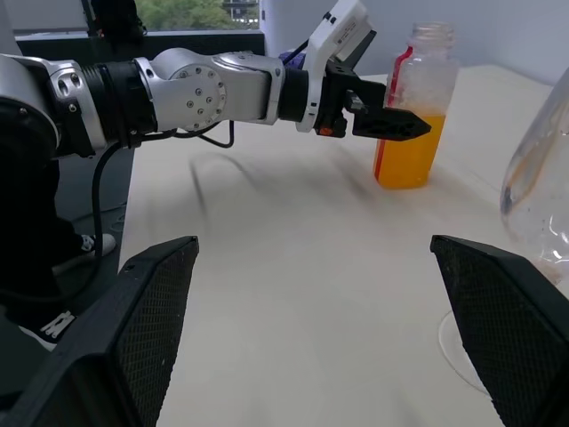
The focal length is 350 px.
Q1. Let me know the depth of the spot at pixel [125, 236].
A1. 32.7cm

Q2. For the log: distance between the spot at pixel [102, 113] and the spot at pixel [125, 236]?
A2. 11.4cm

Q3. Between the spot at pixel [452, 176] and the spot at pixel [274, 264], what's closest to the camera?
A3. the spot at pixel [274, 264]

Q4. Looking at this photo, what's the depth of the spot at pixel [102, 113]?
A4. 27.2cm

Q5. Report the depth value at the spot at pixel [388, 193].
A5. 38.0cm

Q6. does the spot at pixel [140, 320] sit further than 11cm away from the lens
Reply YES or NO.
A6. NO

Q7. Find the depth of the spot at pixel [326, 204].
A7. 36.5cm

Q8. Checking: how far is the spot at pixel [140, 320] from the spot at pixel [326, 204]?
A8. 31.1cm

